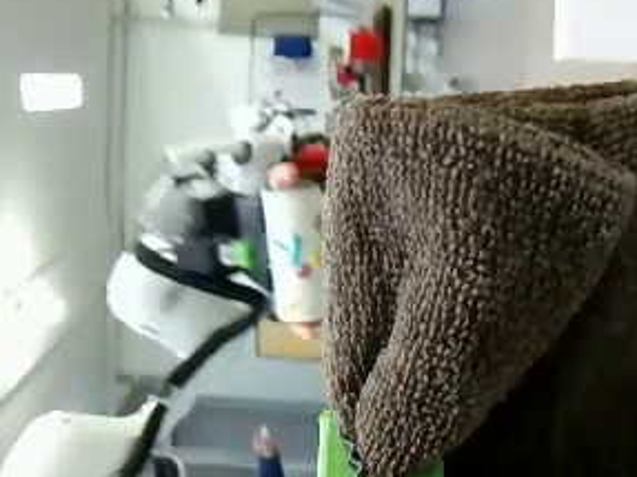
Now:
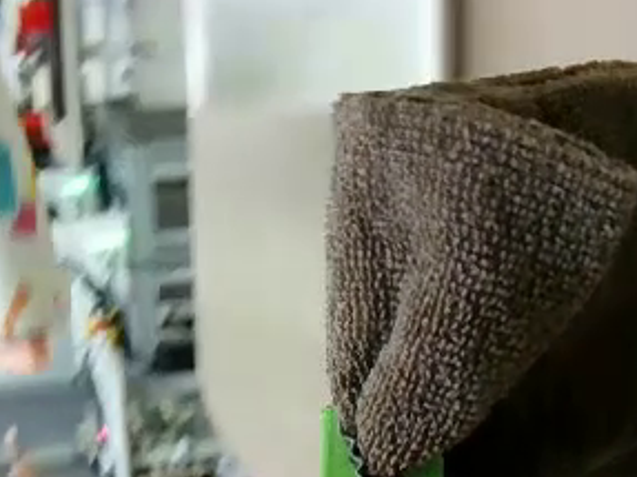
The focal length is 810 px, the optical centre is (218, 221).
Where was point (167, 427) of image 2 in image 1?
hidden
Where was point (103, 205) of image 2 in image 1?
hidden
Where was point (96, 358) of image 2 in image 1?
hidden
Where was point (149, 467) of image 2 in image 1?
hidden
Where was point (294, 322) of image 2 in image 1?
hidden
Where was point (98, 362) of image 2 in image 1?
hidden
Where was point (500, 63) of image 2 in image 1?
out of view
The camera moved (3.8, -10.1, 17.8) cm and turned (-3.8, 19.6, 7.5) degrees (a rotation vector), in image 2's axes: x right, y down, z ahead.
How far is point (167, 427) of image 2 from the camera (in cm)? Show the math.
Same point in image 1: hidden, so can't triangulate
Estimated depth ~ 233.8 cm
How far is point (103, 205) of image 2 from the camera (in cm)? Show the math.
Same point in image 1: hidden, so can't triangulate
Estimated depth ~ 225.8 cm
